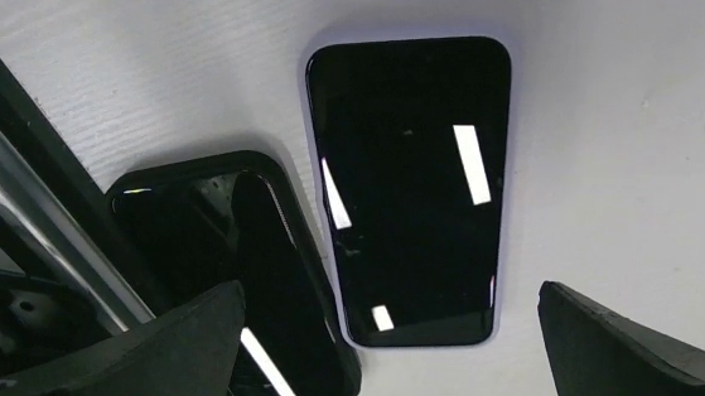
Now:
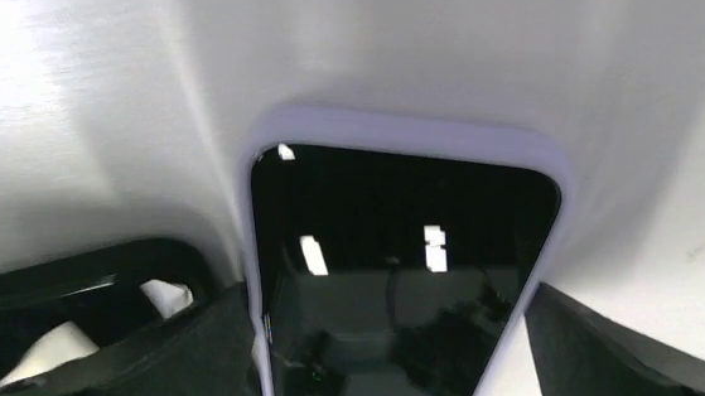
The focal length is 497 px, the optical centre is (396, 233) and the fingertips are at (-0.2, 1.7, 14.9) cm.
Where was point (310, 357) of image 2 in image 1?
[363, 240]
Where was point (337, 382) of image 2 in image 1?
[390, 268]
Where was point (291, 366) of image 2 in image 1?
[351, 254]
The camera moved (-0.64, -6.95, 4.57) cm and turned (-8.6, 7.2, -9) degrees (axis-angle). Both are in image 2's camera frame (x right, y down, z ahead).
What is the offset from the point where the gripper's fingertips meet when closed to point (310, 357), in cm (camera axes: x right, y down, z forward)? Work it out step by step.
In image 1: (363, 240)
Lens distortion: small
Without the rotation = (363, 240) rotated by (8.6, -7.2, 9) degrees = (304, 154)
Disparity in y = 154 - 357 = -203 px
Pixels from centre = 154 - 233 = -79 px
Depth = (focal length · move down - pixels from centre · move ahead) / disparity = (497 · (-6.95) - (-79) · 4.57) / (-203) = (-3454.15 - (-361.03)) / (-203) = -3093.12 / (-203) = 15.2 cm
Right of the camera = (x - centre x) · depth / focal length = (310 - 396) · 15.2 / 497 = -2.6 cm
Down from the camera = (y - centre y) · depth / focal length = (357 - 233) · 15.2 / 497 = 3.8 cm
From the fingertips = (right, down, depth) - fingertips = (-2.6, 3.8, 15.2) - (-0.2, 1.7, 14.9) = (-2.4, 2.1, 0.3) cm
Between the fingers? maybe
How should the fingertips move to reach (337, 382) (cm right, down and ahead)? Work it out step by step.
In image 1: (390, 268)
Lens distortion: small
Without the rotation = (390, 268) rotated by (8.6, -7.2, 9) degrees = (328, 187)
Disparity in y = 187 - 382 = -195 px
Pixels from centre = 187 - 233 = -46 px
Depth = (focal length · move down - pixels from centre · move ahead) / disparity = (497 · (-6.95) - (-46) · 4.57) / (-195) = (-3454.15 - (-210.22)) / (-195) = -3243.93 / (-195) = 16.6 cm
Right of the camera = (x - centre x) · depth / focal length = (337 - 396) · 16.6 / 497 = -2.0 cm
Down from the camera = (y - centre y) · depth / focal length = (382 - 233) · 16.6 / 497 = 5.0 cm
From the fingertips = (right, down, depth) - fingertips = (-2.0, 5.0, 16.6) - (-0.2, 1.7, 14.9) = (-1.8, 3.3, 1.7) cm
Between the fingers? no
